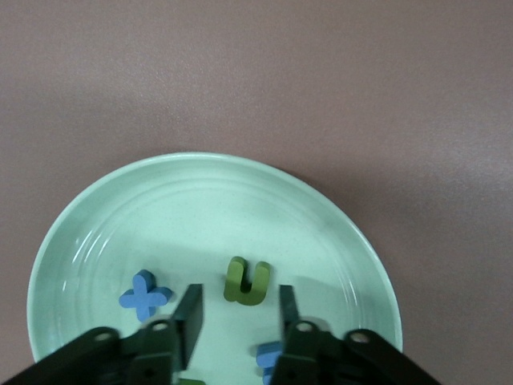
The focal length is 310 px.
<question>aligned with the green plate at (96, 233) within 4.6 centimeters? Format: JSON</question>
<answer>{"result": false}</answer>
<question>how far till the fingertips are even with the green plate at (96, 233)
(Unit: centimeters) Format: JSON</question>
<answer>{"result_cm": 1.3}</answer>
